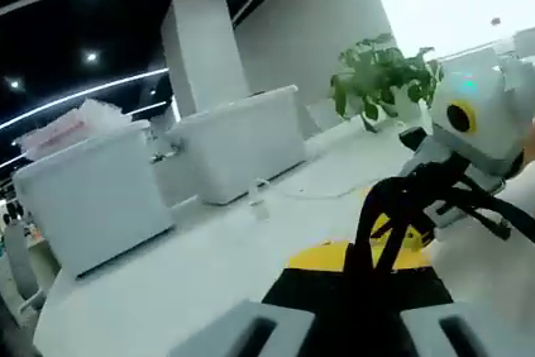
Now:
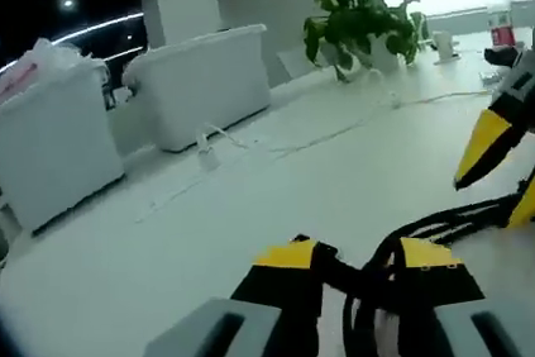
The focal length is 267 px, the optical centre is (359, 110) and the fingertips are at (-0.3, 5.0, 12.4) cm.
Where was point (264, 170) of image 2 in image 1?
[315, 214]
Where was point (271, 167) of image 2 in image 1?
[320, 211]
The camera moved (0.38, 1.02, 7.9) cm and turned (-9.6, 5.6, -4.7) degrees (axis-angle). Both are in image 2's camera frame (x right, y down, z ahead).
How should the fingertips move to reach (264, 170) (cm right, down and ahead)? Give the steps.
Match in image 1: (315, 214)
Lens distortion: small
Without the rotation = (315, 214) rotated by (9.6, -5.6, 4.7) degrees = (284, 162)
Shift in x = 284 - 264 = 20 px
Pixels from centre = 284 - 359 = -75 px
Depth = (focal length * move right - pixels from centre * move ahead) / shift = (267 * 0.38 - (-75) * 7.9) / 20 = (101.46 - (-592.5)) / 20 = 693.96 / 20 = 34.7 cm
Right of the camera ~ -13.0 cm
Down from the camera ~ 8.2 cm
From the fingertips = (right, down, depth) - fingertips = (-13.0, 8.2, 34.7) - (-0.3, 5.0, 12.4) = (-12.7, 3.2, 22.3) cm
If I closed now, would that point be between the fingertips? no
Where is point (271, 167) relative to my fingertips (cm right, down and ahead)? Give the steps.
Match in image 1: (320, 211)
Lens distortion: too large to triangulate
Estimated depth ~ 35.2 cm
Right of the camera ~ -12.3 cm
Down from the camera ~ 7.9 cm
From the fingertips = (right, down, depth) - fingertips = (-12.3, 7.9, 35.2) - (-0.3, 5.0, 12.4) = (-12.0, 2.9, 22.8) cm
If I closed now, would that point be between the fingertips? no
